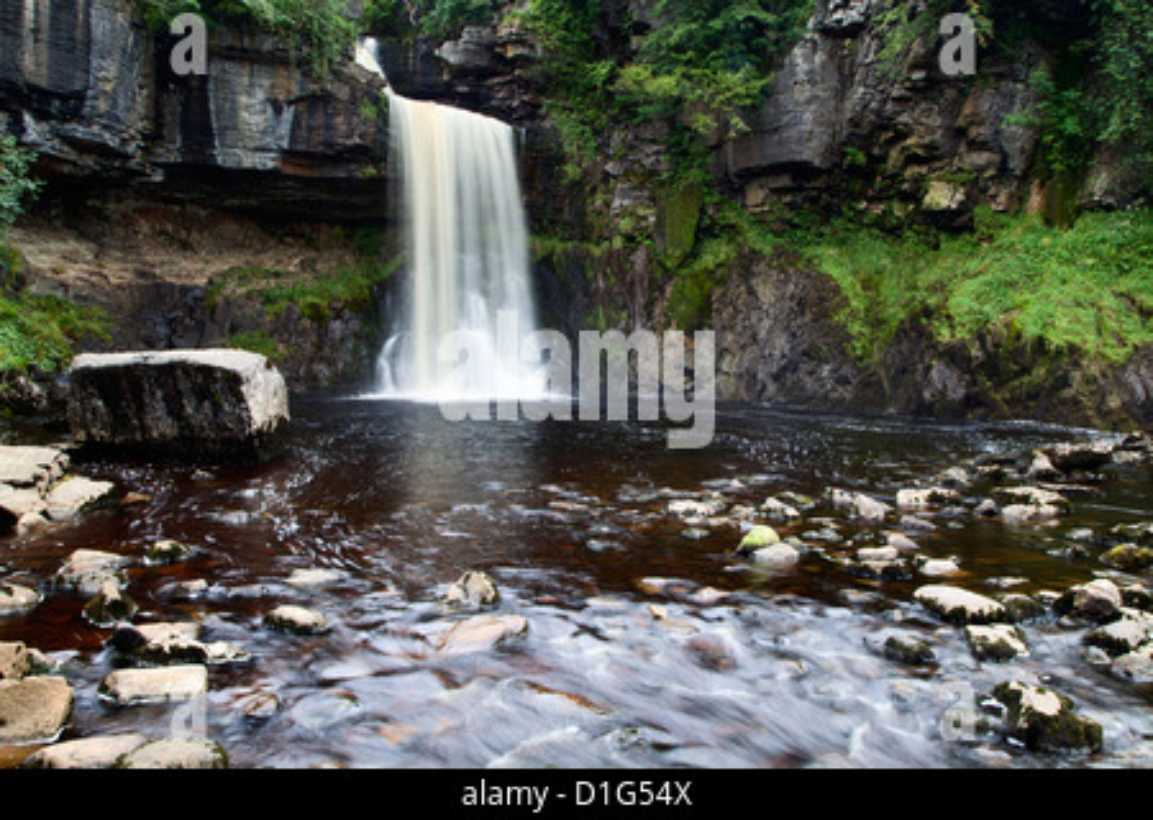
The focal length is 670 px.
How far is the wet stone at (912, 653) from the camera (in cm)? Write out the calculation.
Edge pixels: (882, 649), (935, 655)
Actual size: about 27.8 cm
Apparent size = sqrt((935 - 882)^2 + (655 - 649)^2) = 53 px
Depth = focal length * actual size / apparent size = 670 * 27.8 / 53 = 351.4 cm
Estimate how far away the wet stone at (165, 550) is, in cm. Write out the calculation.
Edge pixels: (145, 551), (191, 551)
Actual size: about 33.3 cm
Apparent size = 191 - 145 = 46 px
Depth = focal length * actual size / apparent size = 670 * 33.3 / 46 = 485.0 cm
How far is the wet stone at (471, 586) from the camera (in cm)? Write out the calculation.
Edge pixels: (442, 597), (500, 597)
Actual size: about 36.8 cm
Apparent size = 500 - 442 = 58 px
Depth = focal length * actual size / apparent size = 670 * 36.8 / 58 = 425.1 cm
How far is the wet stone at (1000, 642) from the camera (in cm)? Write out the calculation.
Edge pixels: (966, 643), (1026, 641)
Actual size: about 31.2 cm
Apparent size = sqrt((1026 - 966)^2 + (643 - 641)^2) = 60 px
Depth = focal length * actual size / apparent size = 670 * 31.2 / 60 = 348.4 cm
